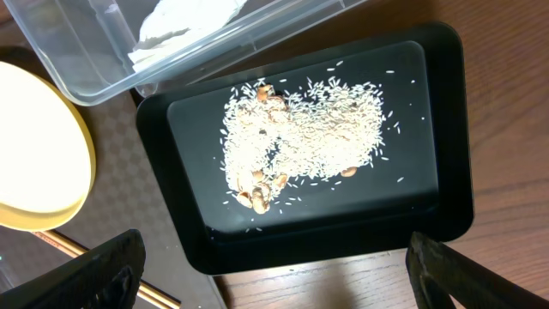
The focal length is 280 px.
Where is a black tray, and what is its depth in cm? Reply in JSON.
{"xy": [357, 219], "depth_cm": 29.3}
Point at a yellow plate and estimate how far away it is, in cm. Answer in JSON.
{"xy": [46, 145], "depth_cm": 30.5}
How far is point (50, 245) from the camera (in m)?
0.34
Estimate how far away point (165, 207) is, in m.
0.31
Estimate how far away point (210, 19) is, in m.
0.23
